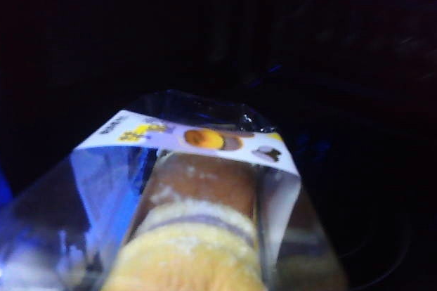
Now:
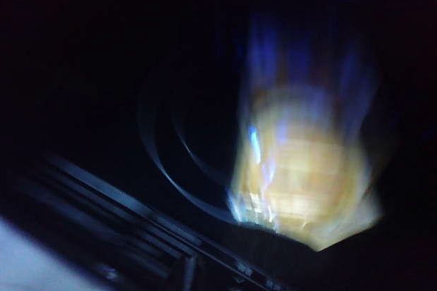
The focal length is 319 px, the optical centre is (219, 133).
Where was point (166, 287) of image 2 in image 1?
on the gripper
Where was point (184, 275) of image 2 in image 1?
on the gripper
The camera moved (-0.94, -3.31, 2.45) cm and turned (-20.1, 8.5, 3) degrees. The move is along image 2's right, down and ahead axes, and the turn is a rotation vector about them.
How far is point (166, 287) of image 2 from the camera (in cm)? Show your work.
Match in image 1: it moves with the camera, so can't triangulate
Depth ≈ 8.1 cm
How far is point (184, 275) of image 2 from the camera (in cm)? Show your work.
Match in image 1: it moves with the camera, so can't triangulate
Depth ≈ 8.6 cm
